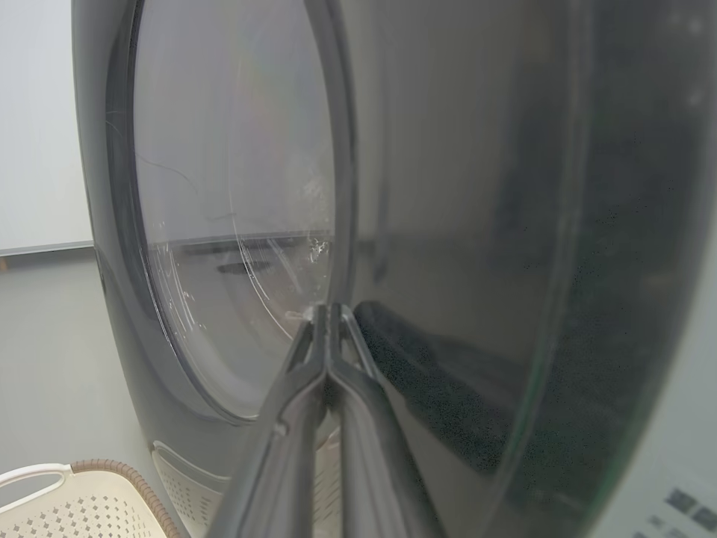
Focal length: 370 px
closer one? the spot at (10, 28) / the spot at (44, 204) spot at (10, 28)
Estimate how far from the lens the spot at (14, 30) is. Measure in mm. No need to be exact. 770
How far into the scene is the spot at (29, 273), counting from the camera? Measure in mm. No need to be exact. 961
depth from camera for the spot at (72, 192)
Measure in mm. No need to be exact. 983
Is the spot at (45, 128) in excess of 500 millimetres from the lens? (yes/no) Yes
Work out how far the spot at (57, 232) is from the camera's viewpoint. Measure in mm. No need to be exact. 988
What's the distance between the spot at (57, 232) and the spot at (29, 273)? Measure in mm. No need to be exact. 135
